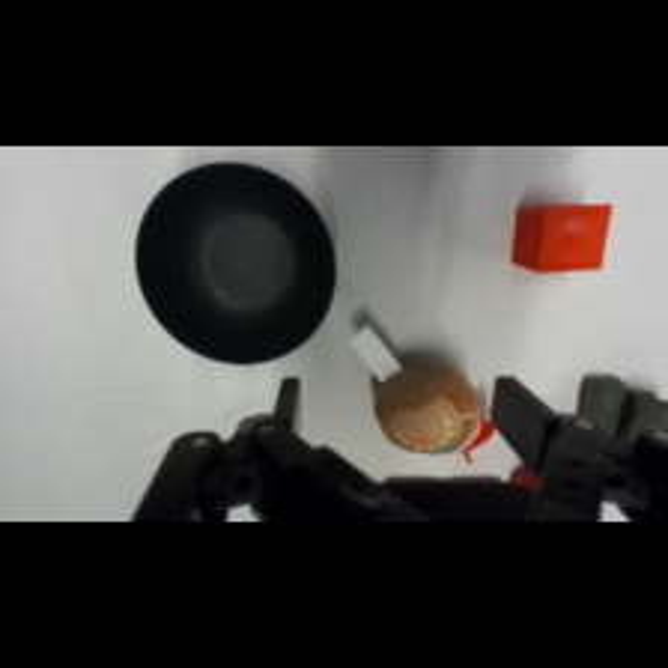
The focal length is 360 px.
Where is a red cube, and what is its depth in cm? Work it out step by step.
Pixel: (547, 240)
Endpoints: (562, 207), (562, 269)
Apparent size = 269 - 207 = 62 px
True size: about 5.3 cm
Depth = focal length * true size / apparent size = 360 * 5.3 / 62 = 30.8 cm
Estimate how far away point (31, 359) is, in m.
0.412
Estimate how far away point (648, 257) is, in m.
0.363
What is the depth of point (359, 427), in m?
0.432
